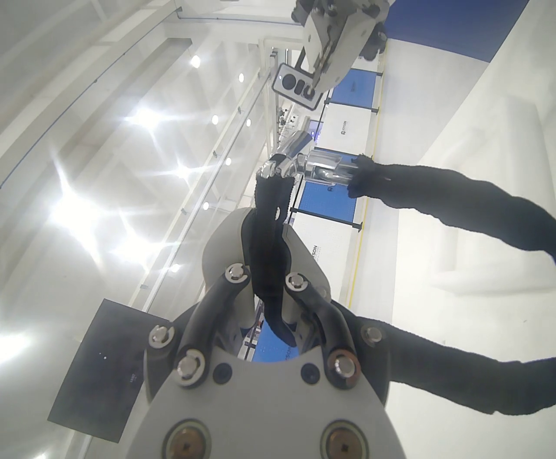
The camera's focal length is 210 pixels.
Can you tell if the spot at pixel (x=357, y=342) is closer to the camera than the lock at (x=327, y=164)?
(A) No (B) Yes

B

